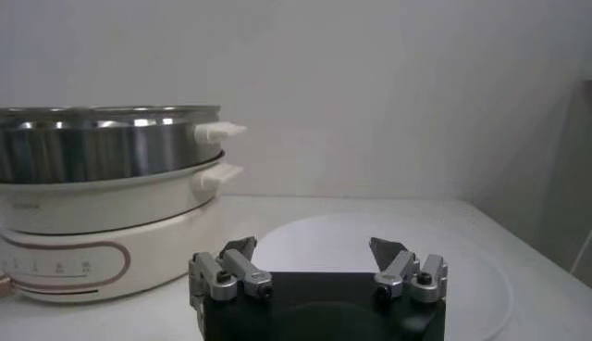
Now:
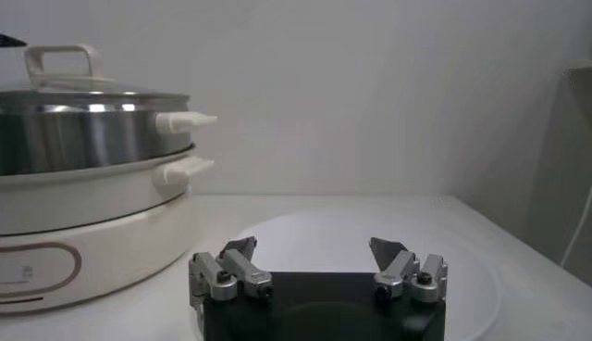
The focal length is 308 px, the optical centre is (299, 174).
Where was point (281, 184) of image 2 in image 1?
[299, 187]
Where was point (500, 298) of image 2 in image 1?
[510, 299]
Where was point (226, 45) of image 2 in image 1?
[248, 54]
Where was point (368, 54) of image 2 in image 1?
[384, 62]
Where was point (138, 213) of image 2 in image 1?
[177, 216]
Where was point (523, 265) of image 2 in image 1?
[532, 268]
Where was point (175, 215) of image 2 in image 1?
[207, 217]
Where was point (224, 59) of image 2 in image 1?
[246, 67]
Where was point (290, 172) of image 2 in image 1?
[308, 175]
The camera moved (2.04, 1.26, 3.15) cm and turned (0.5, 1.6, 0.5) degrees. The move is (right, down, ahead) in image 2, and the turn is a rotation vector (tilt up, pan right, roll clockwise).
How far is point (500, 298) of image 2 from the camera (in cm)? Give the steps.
In image 1: (510, 299)
Lens distortion: small
Without the rotation = (510, 299) rotated by (-0.5, -1.6, -0.5) degrees = (499, 298)
Shift in x = 499 - 500 = -1 px, too small to triangulate
Depth ≈ 27.3 cm
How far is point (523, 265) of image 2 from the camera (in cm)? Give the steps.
In image 1: (532, 268)
Lens distortion: small
Without the rotation = (532, 268) rotated by (-0.5, -1.6, -0.5) degrees = (520, 267)
Shift in x = 520 - 523 = -3 px, too small to triangulate
Depth ≈ 40.1 cm
